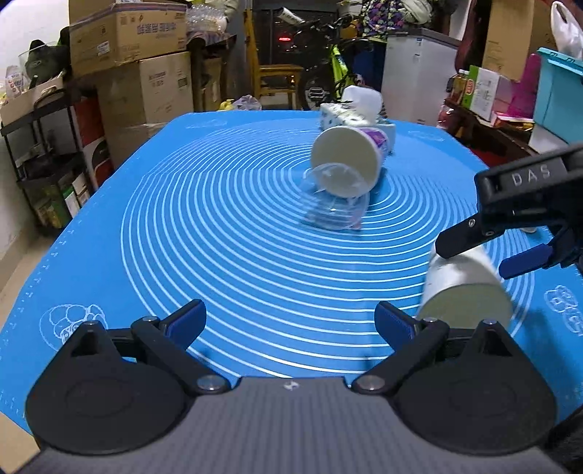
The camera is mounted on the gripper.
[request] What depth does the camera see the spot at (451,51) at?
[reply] I'd say 988 millimeters.
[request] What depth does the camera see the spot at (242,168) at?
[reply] I'd say 347 millimeters.
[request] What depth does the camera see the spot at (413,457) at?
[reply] I'd say 35 millimeters.
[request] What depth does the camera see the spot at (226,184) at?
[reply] I'd say 314 millimeters.
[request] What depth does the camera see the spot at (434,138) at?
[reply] I'd say 517 millimeters.
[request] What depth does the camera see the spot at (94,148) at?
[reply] I'd say 836 millimeters.
